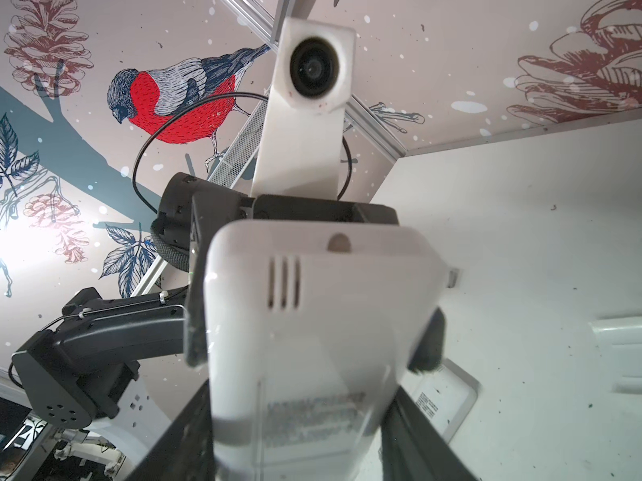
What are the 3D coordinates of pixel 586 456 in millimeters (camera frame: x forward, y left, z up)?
(213, -192, -147)

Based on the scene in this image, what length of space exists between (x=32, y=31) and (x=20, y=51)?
1.87 inches

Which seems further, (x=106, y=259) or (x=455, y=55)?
(x=106, y=259)

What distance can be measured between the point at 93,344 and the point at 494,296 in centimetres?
43.4

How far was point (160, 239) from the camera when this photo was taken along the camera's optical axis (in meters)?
0.198

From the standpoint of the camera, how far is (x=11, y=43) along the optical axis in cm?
51.7

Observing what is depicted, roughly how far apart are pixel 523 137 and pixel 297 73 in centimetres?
46.1

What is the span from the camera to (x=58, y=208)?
1.948ft

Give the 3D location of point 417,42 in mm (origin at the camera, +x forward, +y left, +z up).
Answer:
(460, -159, 310)

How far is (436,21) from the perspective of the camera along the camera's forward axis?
0.410 m

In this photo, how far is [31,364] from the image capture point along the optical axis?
0.772 feet

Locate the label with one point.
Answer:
[314, 416]

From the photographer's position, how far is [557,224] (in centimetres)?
32.1

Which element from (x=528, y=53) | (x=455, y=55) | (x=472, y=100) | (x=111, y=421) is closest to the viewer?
(x=111, y=421)

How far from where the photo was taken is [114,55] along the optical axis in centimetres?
57.1

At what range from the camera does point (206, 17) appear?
23.87 inches

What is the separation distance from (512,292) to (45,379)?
491 mm

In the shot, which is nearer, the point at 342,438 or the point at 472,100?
the point at 342,438
